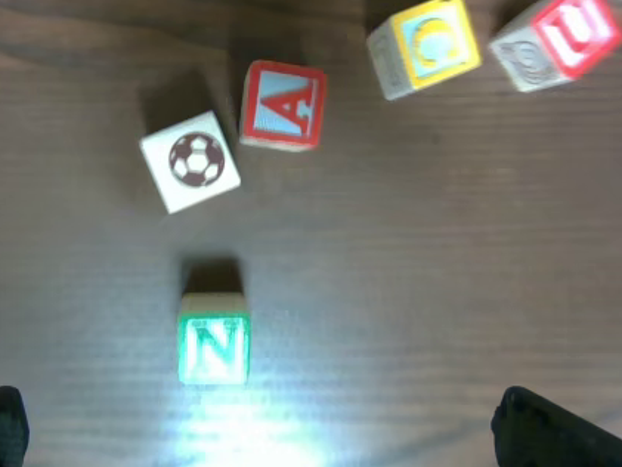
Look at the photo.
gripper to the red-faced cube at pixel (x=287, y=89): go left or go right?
right

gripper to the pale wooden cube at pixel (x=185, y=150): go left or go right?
left

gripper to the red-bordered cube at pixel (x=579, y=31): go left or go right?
right

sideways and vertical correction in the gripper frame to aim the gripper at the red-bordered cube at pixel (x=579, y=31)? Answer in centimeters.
13.0 to the right, 6.5 up

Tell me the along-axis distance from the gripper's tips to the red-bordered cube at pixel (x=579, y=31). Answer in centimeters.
13.9

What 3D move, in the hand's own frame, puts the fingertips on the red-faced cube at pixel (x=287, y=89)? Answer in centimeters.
1.2 to the right, 4.5 up, 12.1 forward

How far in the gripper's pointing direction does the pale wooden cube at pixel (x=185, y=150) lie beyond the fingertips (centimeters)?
11.0

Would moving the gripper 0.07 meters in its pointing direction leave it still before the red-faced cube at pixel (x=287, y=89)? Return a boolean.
true

